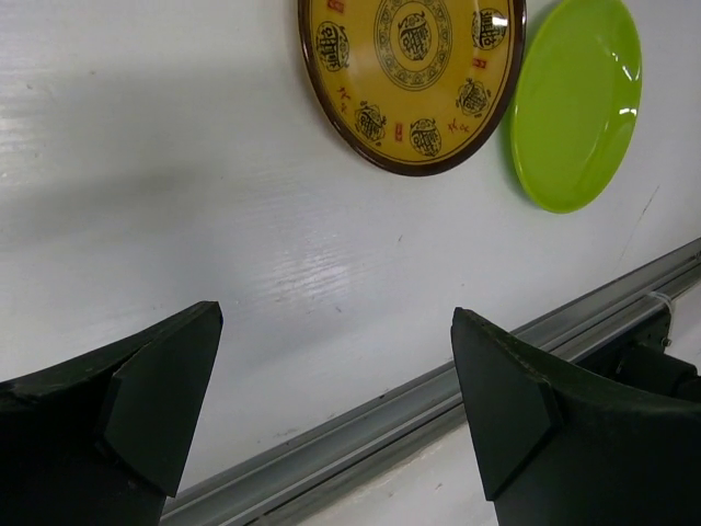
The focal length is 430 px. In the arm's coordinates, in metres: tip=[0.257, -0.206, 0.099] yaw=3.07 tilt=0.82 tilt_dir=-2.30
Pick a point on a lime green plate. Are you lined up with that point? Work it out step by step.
Lime green plate: at (581, 82)
Spot straight below the gripper: (246, 260)
Offset right in the image ≈ 0.259 m
Offset up in the image ≈ 0.105 m
Image right, in the arm's axes = (cos(yaw), sin(yaw)) = (cos(3.07), sin(3.07)) = (-0.997, 0.072)
Image up, in the arm's axes = (-sin(yaw), cos(yaw)) = (-0.072, -0.997)
Move = offset right × image right + offset up × image up = 0.259 × (-0.997, 0.072) + 0.105 × (-0.072, -0.997) = (-0.266, -0.086) m
Goal = tip + move = (0.257, -0.206) + (-0.266, -0.086) = (-0.009, -0.292) m
Distance to move = √((-0.266)² + (-0.086)²) = 0.280 m
Lined up (within 0.02 m)? 0.280 ≥ 0.02, so no
